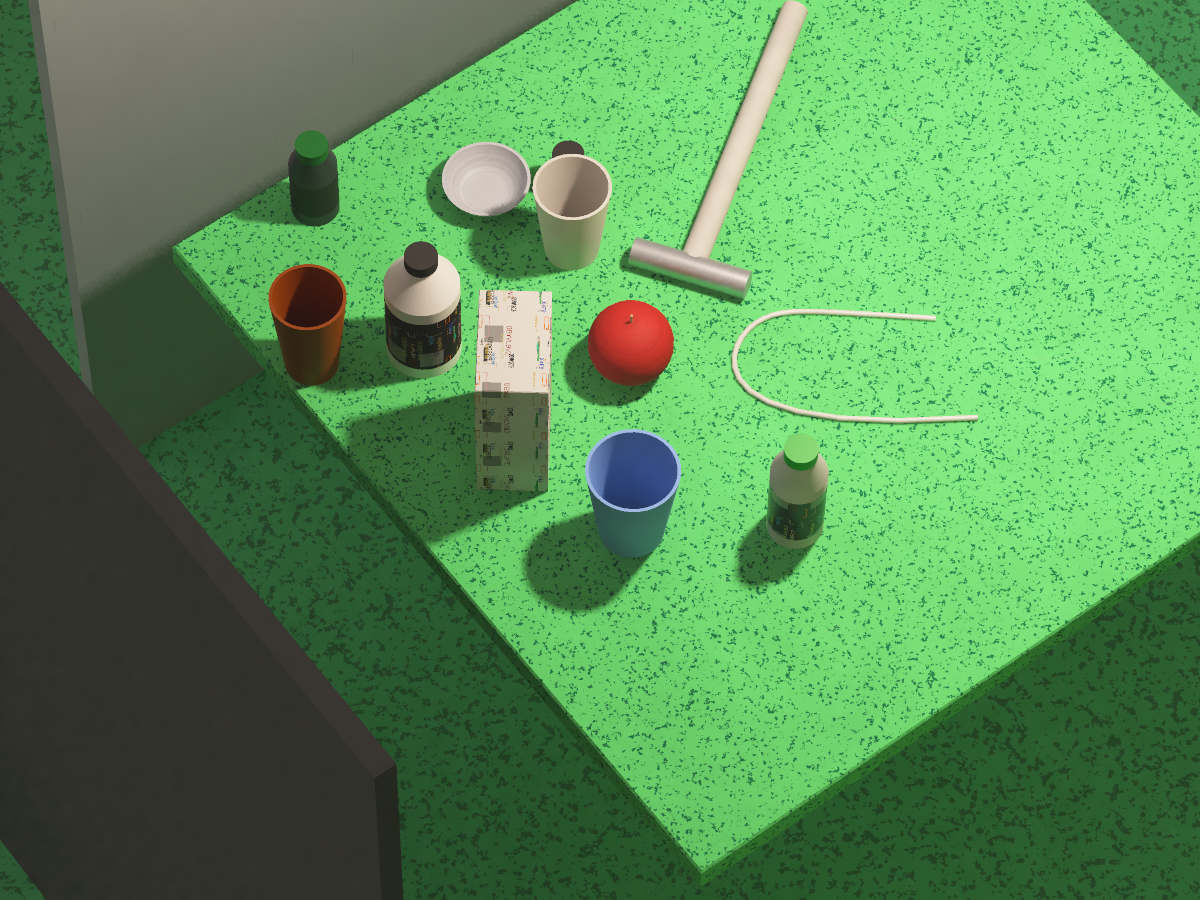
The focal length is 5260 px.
Q: Can you tell how far the point at (947, 180) is from the camera, in cm?
A: 484 cm
Q: The point at (521, 844) and the point at (194, 620): which of them is farther from the lens?
A: the point at (521, 844)
Q: Find the distance between the bottle at (797, 493) and the camera. Use cm.
A: 456 cm
Q: Checking: how far is the point at (561, 152) from my camera right now, in cm?
A: 479 cm
Q: I'd like to know the distance between the bottle at (797, 493) and the point at (521, 844). Use cm.
A: 76 cm
